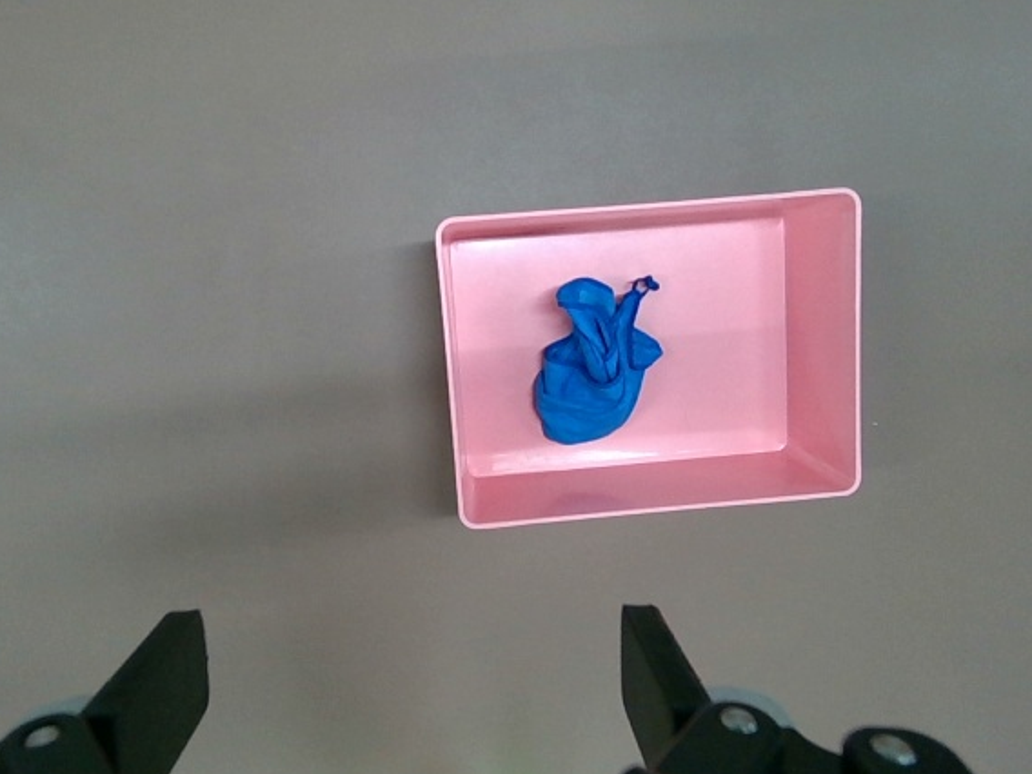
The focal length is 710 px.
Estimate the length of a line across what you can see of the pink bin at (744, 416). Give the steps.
Real size ≈ 33.5 cm
Edges: (447, 374), (859, 343)
Size in pixels = √((859 - 447)² + (374 - 343)²) = 413 px
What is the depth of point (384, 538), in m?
0.653
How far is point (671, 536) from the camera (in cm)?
66.0
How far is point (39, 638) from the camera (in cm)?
65.9
